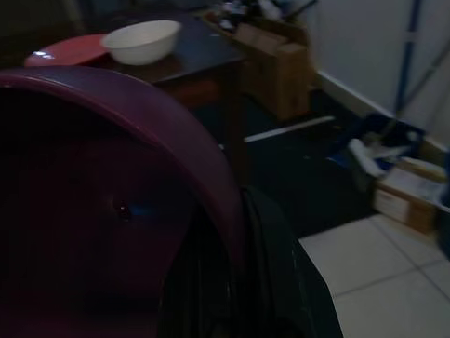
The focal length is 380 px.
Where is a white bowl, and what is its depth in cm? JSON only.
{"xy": [155, 46], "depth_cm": 71.4}
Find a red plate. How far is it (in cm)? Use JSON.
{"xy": [81, 50], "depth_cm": 90.7}
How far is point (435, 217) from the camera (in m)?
1.056
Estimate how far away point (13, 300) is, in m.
0.110
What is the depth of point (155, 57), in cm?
73.5
